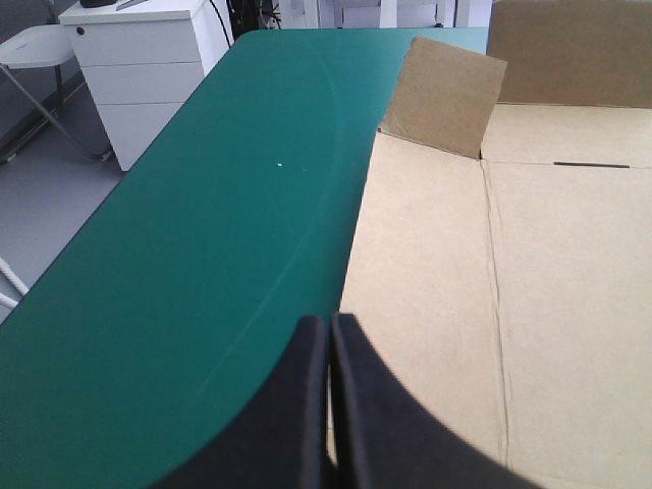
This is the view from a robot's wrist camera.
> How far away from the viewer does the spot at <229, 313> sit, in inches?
13.9 in
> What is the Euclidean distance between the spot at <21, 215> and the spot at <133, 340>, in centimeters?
173.3 cm
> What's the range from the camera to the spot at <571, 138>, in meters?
0.480 m
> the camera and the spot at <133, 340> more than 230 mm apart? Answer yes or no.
Yes
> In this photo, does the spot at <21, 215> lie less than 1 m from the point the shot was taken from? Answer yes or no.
No
